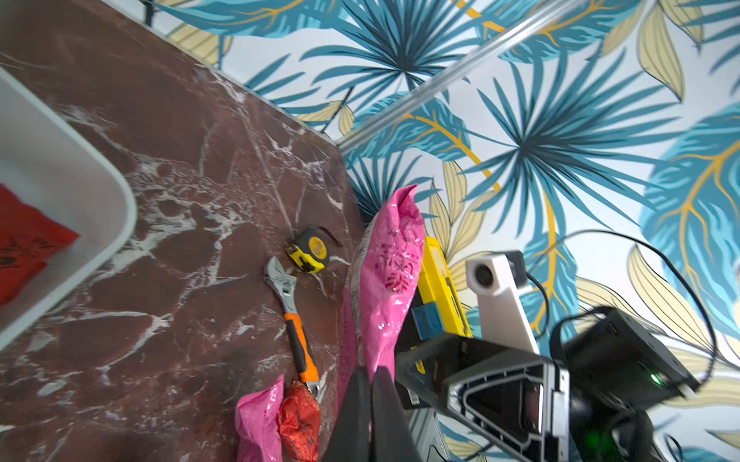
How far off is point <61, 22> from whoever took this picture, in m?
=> ~0.268 metres
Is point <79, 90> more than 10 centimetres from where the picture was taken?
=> Yes
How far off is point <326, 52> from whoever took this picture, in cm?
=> ~54.0 centimetres
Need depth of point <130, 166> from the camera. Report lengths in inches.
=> ~10.9 inches
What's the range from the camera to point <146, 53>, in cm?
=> ~34.1 centimetres
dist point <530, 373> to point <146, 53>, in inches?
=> ~21.2 inches
